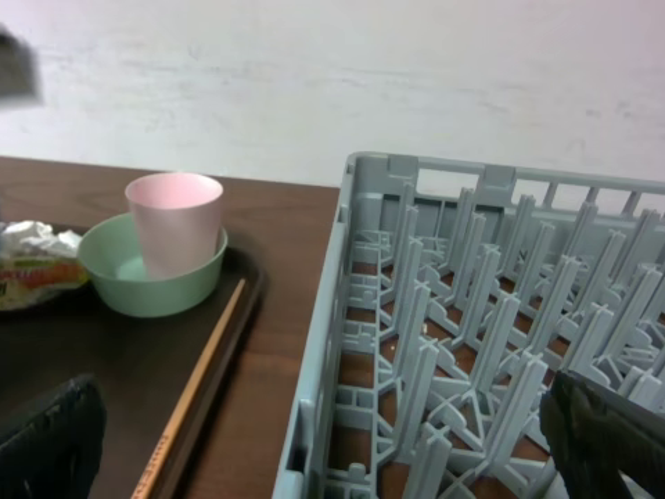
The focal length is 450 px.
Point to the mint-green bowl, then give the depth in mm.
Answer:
(147, 283), 322 mm

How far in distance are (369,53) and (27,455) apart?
0.53 metres

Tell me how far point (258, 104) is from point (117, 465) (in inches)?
17.35

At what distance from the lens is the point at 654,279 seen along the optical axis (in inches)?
11.91

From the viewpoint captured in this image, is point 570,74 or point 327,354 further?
point 570,74

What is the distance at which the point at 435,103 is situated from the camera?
0.55 metres

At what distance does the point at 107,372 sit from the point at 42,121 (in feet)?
1.51

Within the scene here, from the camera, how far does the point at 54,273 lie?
1.168 feet

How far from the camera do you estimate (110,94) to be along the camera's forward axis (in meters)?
0.57

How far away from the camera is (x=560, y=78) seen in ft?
1.71

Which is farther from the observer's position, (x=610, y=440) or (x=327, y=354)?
(x=327, y=354)

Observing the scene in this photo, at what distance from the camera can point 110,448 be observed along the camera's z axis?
0.837 ft

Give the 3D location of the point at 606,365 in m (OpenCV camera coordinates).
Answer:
(0.194, 0.082, 0.325)

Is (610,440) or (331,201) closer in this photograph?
(610,440)

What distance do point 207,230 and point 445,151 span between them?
34.7 centimetres

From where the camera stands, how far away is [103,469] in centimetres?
24.4

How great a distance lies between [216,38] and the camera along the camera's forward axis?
52.9cm

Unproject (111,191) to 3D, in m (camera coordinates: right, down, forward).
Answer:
(-0.276, -0.072, 0.549)

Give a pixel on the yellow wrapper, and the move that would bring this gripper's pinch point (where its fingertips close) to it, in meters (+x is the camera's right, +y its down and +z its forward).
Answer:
(33, 279), offset (-0.238, -0.010, 0.258)
